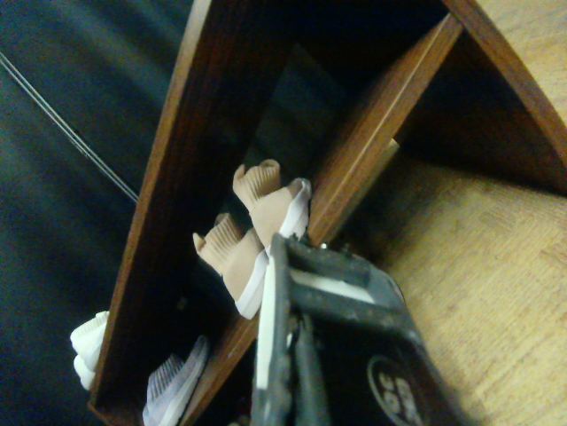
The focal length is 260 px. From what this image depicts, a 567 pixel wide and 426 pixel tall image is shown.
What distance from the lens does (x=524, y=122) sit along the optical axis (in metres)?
0.14

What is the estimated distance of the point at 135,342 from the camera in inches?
13.19

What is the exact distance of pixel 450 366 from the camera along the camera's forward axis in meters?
0.17

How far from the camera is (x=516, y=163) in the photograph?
0.18 meters

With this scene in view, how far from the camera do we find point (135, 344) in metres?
0.34

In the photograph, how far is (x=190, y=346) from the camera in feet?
1.20

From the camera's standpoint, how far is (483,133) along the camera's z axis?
0.18 metres

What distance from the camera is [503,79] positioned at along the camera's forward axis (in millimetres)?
130

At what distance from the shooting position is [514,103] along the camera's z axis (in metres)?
0.14
